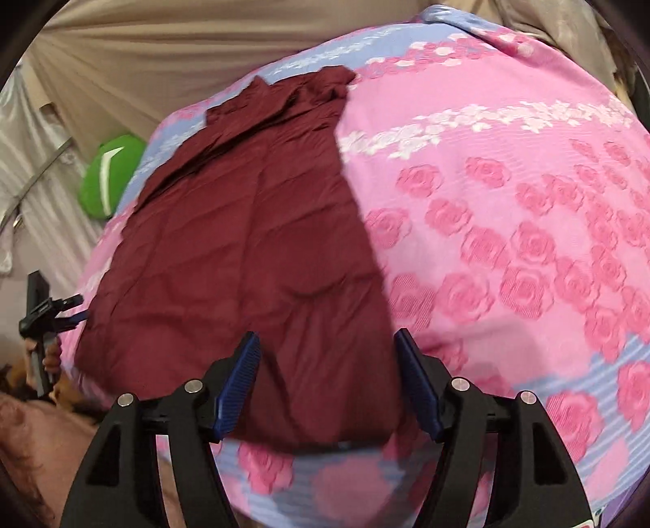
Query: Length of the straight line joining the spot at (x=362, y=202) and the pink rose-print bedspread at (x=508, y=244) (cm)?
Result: Roughly 11.1 centimeters
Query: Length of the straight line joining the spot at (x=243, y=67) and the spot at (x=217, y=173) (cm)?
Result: Roughly 53.4 centimeters
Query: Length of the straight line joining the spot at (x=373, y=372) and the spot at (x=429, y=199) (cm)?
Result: Roughly 12.2 centimeters
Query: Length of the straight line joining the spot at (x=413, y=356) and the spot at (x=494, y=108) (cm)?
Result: Roughly 27.7 centimeters
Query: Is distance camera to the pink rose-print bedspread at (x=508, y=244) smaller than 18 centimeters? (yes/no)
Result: Yes
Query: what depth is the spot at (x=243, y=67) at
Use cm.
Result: Roughly 53.8 centimeters
